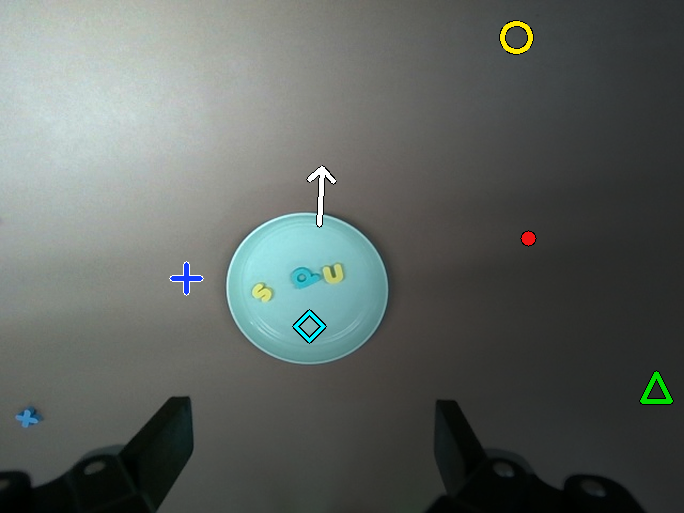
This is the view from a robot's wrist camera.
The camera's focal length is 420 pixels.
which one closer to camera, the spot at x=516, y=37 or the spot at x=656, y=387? The spot at x=516, y=37.
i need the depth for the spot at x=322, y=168 491 millimetres.
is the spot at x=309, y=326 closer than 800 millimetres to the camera Yes.
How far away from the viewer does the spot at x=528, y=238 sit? 516 millimetres.
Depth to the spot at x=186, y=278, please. 526 millimetres.
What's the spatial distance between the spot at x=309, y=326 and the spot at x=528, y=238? 301 millimetres.
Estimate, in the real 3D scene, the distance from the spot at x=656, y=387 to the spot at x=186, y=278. 663 millimetres.
